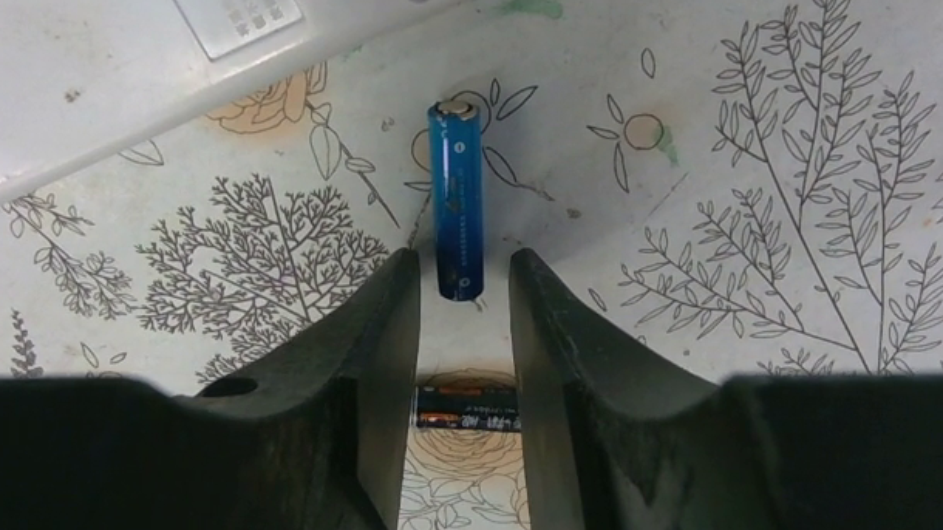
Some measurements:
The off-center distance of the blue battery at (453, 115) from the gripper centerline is 0.2 centimeters to the left.
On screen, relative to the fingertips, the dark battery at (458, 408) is lower.
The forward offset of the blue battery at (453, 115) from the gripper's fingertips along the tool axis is 1.3 centimeters.
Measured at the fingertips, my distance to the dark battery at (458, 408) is 3.8 centimeters.
